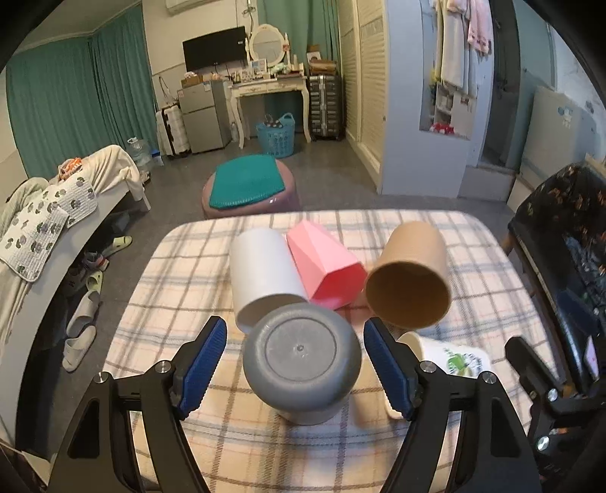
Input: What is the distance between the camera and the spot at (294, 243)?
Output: The depth of the spot at (294, 243) is 26.1 centimeters.
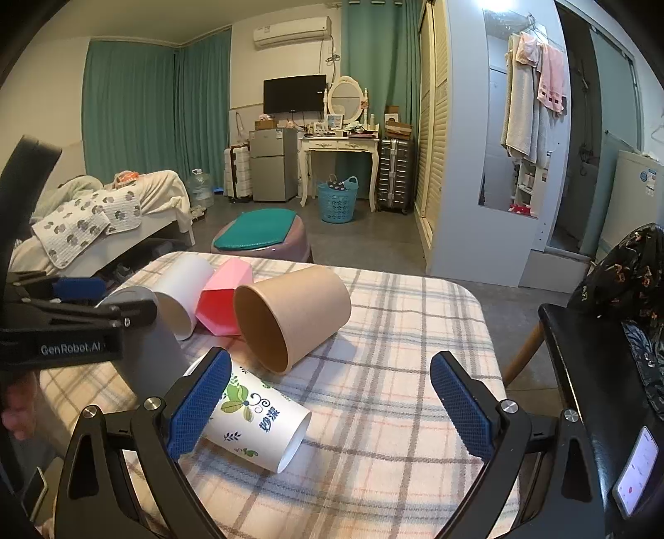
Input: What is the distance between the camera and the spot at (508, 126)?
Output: The depth of the spot at (508, 126) is 83.4 centimeters.
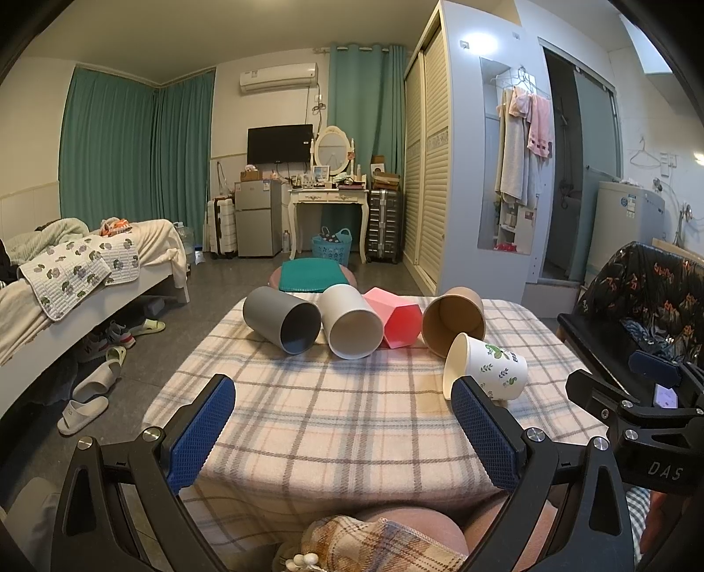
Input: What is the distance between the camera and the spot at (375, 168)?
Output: The depth of the spot at (375, 168) is 258.4 centimeters.
